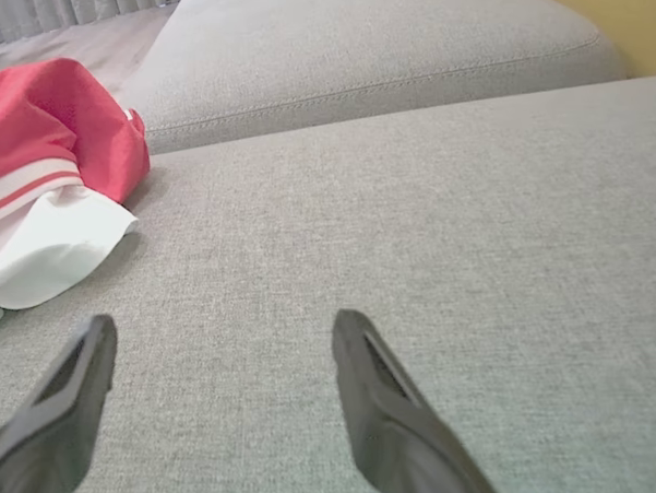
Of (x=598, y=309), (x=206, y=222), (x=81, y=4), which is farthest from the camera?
(x=81, y=4)

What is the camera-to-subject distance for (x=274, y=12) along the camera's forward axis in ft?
2.453

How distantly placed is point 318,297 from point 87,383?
0.130m

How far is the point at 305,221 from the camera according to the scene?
0.255 metres

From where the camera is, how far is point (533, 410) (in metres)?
0.163

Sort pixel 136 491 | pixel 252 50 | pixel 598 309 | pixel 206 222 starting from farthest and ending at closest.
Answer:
pixel 252 50, pixel 206 222, pixel 598 309, pixel 136 491

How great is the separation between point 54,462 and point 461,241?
0.189 meters

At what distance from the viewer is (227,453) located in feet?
0.508

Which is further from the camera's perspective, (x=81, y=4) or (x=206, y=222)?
(x=81, y=4)

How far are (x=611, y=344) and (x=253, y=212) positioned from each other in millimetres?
157

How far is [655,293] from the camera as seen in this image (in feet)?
0.653

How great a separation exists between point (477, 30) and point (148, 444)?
556mm

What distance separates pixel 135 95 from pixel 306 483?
0.576 metres

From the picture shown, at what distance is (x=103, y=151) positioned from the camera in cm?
28.8

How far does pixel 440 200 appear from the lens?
0.259 m

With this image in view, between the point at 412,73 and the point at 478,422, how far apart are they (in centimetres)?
45.7

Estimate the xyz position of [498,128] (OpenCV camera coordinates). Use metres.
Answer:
(0.093, -0.065, 0.331)

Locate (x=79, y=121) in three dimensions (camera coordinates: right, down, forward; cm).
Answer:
(-13.9, -7.1, 28.8)

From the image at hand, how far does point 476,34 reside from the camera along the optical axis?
23.19 inches

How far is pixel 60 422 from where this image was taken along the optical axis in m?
0.074

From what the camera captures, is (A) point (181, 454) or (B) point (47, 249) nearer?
(A) point (181, 454)

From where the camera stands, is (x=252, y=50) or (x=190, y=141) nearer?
(x=190, y=141)

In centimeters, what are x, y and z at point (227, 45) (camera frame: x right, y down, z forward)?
(-12.3, -24.5, 66.1)
